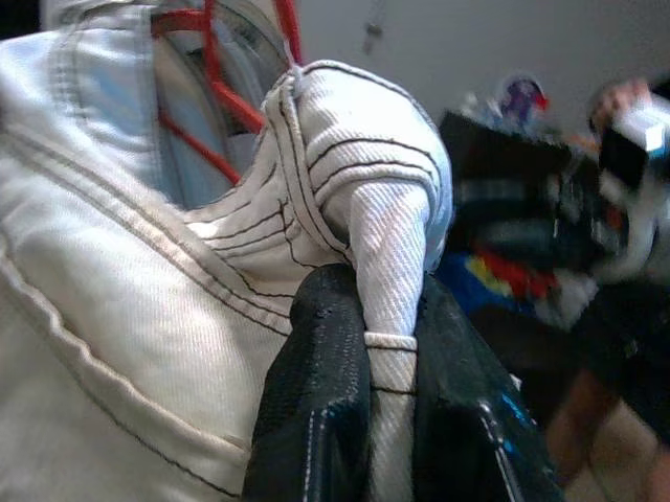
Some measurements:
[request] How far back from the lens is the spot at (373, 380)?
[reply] 6.5 cm.
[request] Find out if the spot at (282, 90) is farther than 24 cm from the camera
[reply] Nope.
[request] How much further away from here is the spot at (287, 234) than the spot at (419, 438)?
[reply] 5.0 cm.
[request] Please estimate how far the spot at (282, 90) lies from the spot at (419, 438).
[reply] 8.3 cm.
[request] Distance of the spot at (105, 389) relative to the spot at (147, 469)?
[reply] 2.0 cm.
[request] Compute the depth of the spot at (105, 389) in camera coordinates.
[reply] 9.4 cm.
